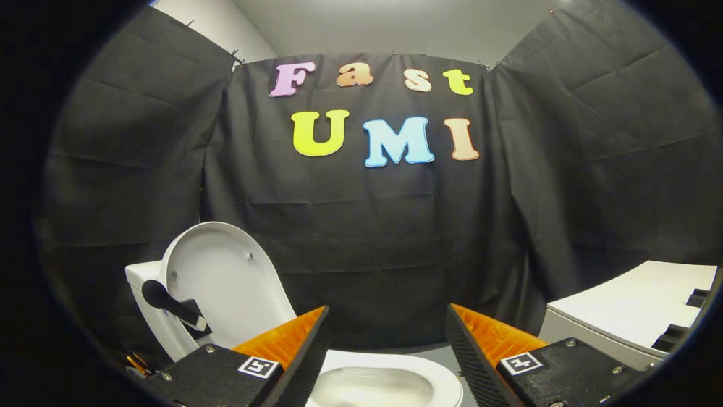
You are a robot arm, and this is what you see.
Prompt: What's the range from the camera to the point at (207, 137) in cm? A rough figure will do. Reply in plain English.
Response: From where the picture was taken, the point at (207, 137) is about 110 cm away.

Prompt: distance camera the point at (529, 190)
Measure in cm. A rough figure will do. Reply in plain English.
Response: Judging by eye, the point at (529, 190) is 96 cm from the camera.

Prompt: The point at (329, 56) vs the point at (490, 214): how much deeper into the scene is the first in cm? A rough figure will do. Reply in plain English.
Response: How much farther the point at (329, 56) is than the point at (490, 214) from the camera: 23 cm.

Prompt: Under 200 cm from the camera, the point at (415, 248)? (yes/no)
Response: yes

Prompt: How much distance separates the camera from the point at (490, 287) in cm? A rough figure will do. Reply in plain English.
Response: Relative to the camera, the point at (490, 287) sits at a depth of 110 cm.

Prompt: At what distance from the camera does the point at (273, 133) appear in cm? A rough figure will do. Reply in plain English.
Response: In camera coordinates, the point at (273, 133) has a depth of 122 cm.

